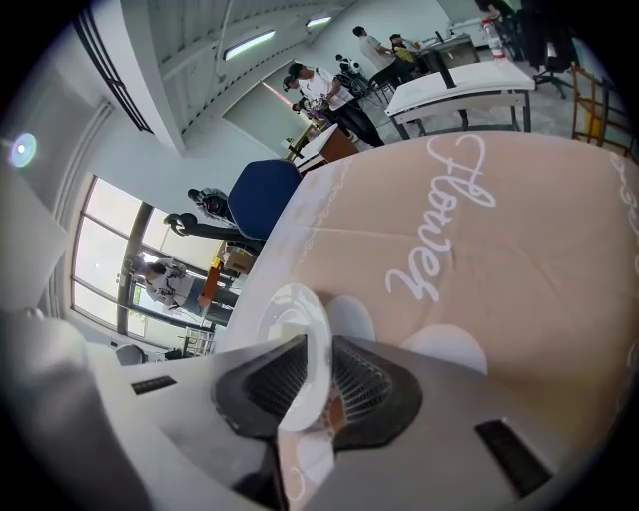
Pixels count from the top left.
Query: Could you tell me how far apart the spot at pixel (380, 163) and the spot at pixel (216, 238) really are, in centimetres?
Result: 96.6 cm
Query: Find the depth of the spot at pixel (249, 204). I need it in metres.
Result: 0.712 m
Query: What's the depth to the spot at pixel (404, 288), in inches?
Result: 3.5 in
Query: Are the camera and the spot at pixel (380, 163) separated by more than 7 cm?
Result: yes
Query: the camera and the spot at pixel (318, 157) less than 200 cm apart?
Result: yes
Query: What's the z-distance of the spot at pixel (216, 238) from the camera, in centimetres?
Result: 81.4 cm
